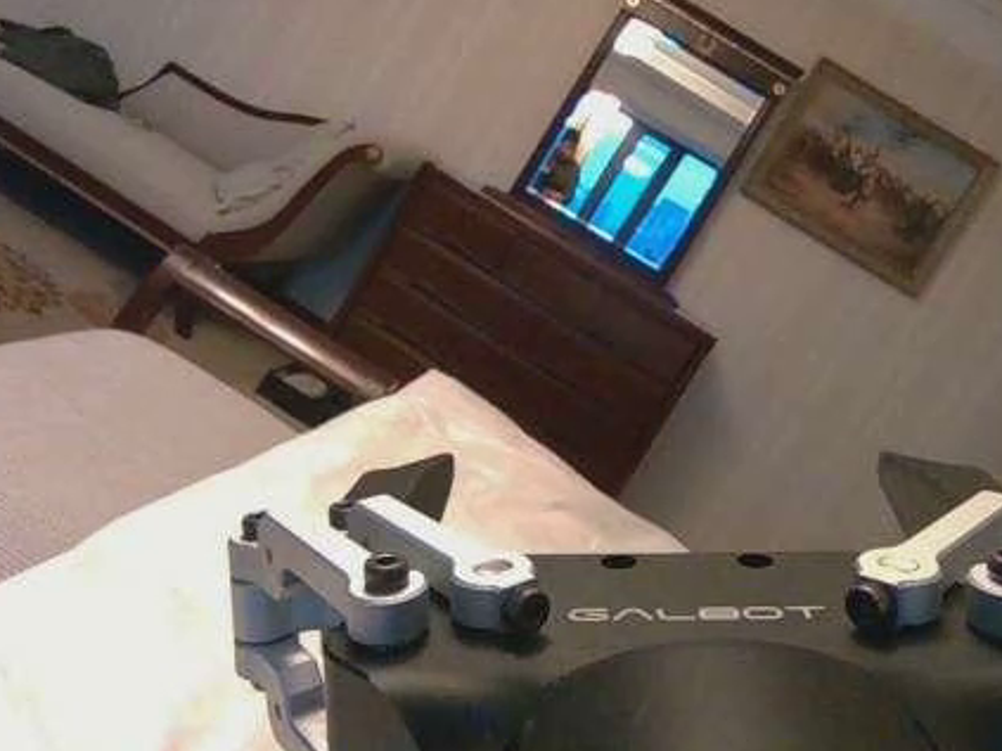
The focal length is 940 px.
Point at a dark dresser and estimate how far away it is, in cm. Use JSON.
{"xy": [474, 292], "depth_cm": 312.0}
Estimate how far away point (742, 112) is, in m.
3.54
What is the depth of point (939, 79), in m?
3.54
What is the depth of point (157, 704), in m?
0.61
